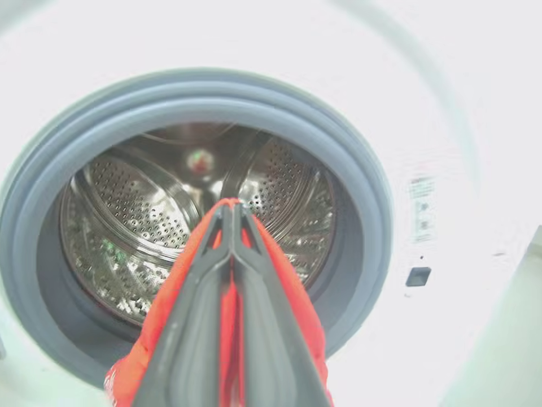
Q: Using depth, how far is point (39, 73) from point (120, 123)?
[A] 0.055 m [B] 0.090 m [C] 0.147 m
A: [A]
Q: Using depth, how far is point (69, 318) from point (402, 331)?
[A] 0.240 m [B] 0.346 m [C] 0.116 m [D] 0.167 m
A: [B]
Q: Using depth, how far is point (51, 342) from point (385, 280)?
[A] 0.163 m [B] 0.322 m [C] 0.229 m [D] 0.452 m
A: [B]
Q: which one closer to camera, point (402, 331) or point (39, 73)?
[A] point (39, 73) [B] point (402, 331)
A: [A]
Q: Depth of point (120, 123) from the viewer?
[A] 0.088 m [B] 0.169 m
A: [B]
Q: What depth does the camera see point (69, 318) at?
[A] 0.122 m [B] 0.060 m [C] 0.501 m [D] 0.247 m
A: [D]
